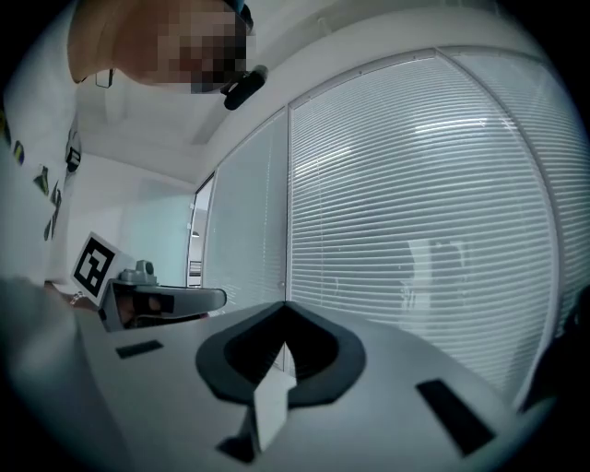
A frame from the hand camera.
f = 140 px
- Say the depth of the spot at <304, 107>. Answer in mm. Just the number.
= 731
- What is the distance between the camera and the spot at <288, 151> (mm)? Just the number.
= 748
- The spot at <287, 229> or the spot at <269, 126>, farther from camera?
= spot at <269, 126>
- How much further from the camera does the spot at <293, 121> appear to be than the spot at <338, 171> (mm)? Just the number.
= 232
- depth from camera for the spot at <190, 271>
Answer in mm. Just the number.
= 1909
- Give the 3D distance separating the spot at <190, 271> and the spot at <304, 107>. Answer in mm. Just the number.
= 2547
